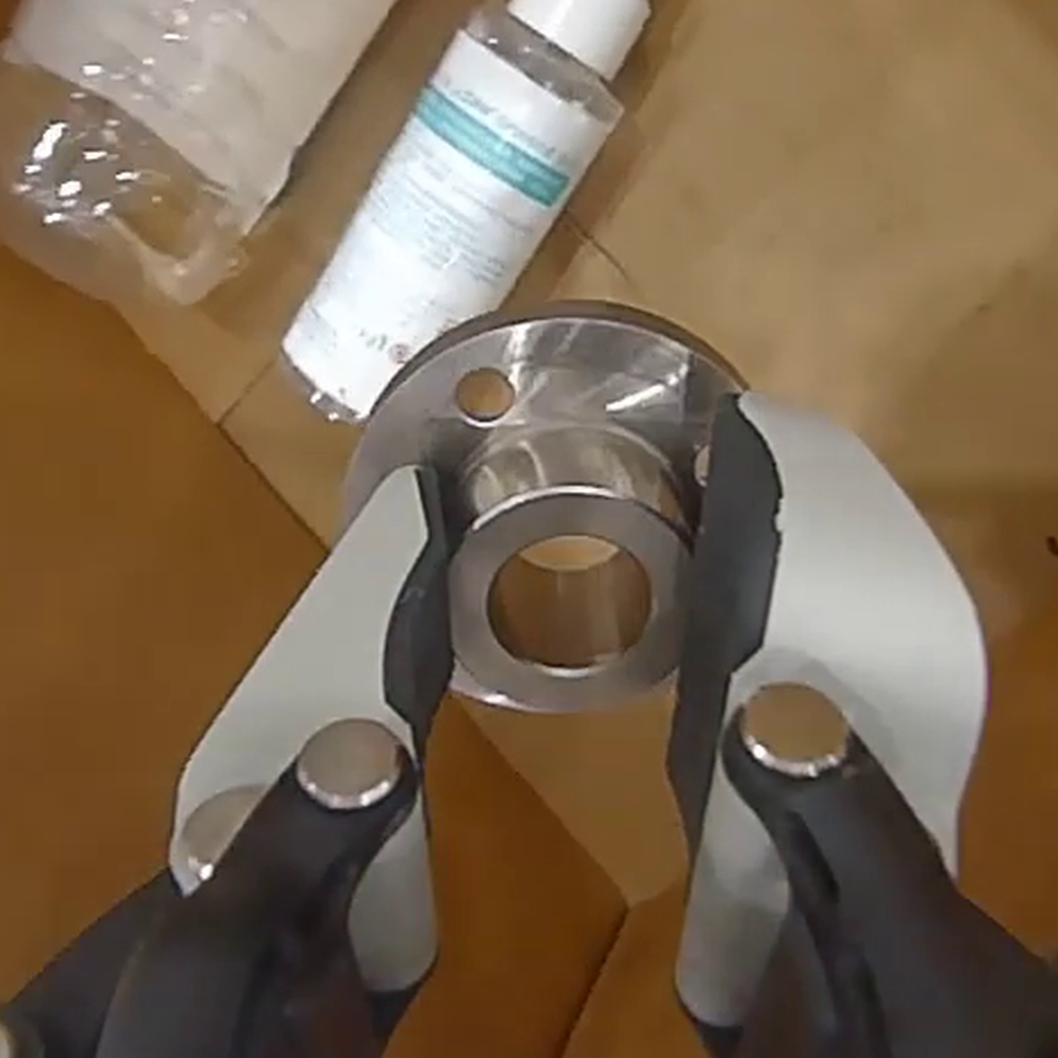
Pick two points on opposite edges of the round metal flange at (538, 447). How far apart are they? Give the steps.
Physical size ~ 4.6 cm
Edges: (481, 699), (571, 307)
Size in pixels = sqrt((571 - 481)**2 + (699 - 307)**2) = 402 px
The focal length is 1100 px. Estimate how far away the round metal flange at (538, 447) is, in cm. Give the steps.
Distance = focal length * physical size / size in pixels = 1100 * 4.6 / 402 = 12.6 cm
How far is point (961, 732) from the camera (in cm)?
8.9
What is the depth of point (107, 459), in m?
0.252
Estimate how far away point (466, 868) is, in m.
0.246
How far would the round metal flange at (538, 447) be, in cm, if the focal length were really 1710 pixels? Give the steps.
Distance = focal length * physical size / size in pixels = 1710 * 4.6 / 402 = 19.6 cm
